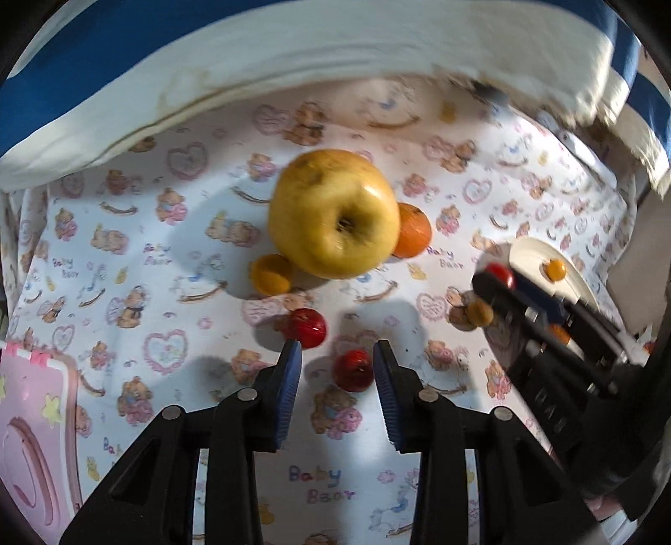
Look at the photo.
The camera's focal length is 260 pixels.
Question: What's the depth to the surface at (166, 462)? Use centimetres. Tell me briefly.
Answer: In this image, the depth of the surface at (166, 462) is roughly 4.3 cm.

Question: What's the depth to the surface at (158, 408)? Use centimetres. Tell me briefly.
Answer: In this image, the depth of the surface at (158, 408) is roughly 11.9 cm.

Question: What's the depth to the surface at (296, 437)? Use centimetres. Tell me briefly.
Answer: In this image, the depth of the surface at (296, 437) is roughly 12.8 cm.

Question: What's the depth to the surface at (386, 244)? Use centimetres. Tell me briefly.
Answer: In this image, the depth of the surface at (386, 244) is roughly 15.6 cm.

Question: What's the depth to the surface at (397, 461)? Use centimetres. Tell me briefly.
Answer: In this image, the depth of the surface at (397, 461) is roughly 12.5 cm.

